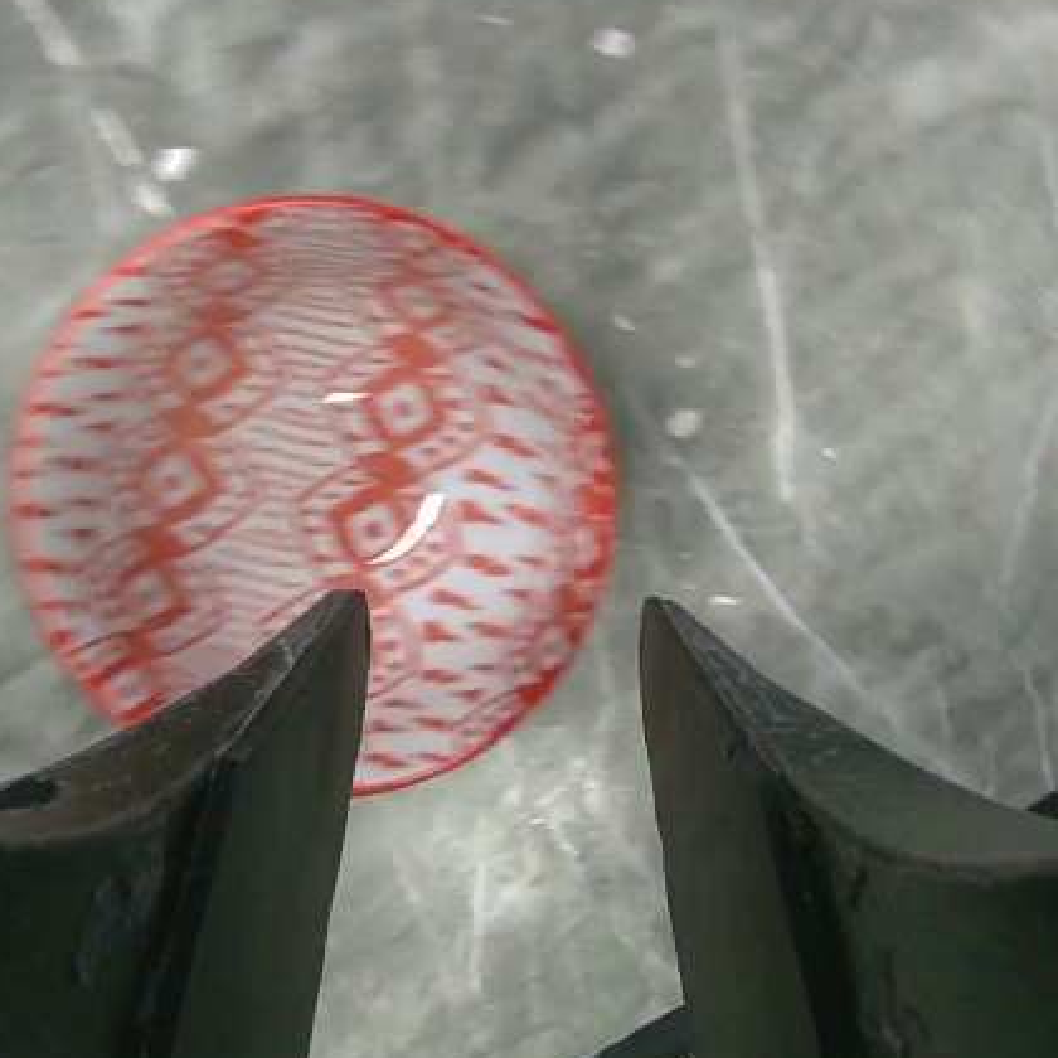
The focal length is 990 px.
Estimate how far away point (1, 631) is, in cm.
25.2
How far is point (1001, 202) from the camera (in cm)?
24.5
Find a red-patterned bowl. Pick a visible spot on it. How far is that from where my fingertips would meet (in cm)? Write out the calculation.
Where the fingertips would meet: pixel (519, 620), depth: about 14.9 cm
Red-patterned bowl: pixel (308, 399), depth: about 23.8 cm
Ahead = object depth - fingertip depth = 23.8 - 14.9 = 8.9 cm
Right of the fingertips: about -5.0 cm
Down from the fingertips: about -4.2 cm
Distance = sqrt(ahead^2 + right^2 + down^2) = sqrt(8.9^2 + (-5.0)^2 + (-4.2)^2) = 11.0 cm
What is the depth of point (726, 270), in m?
0.245
